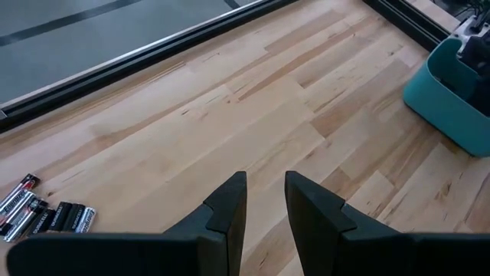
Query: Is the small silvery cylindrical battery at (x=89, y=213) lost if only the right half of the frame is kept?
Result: yes
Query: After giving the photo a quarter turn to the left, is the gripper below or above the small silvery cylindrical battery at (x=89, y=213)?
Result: above
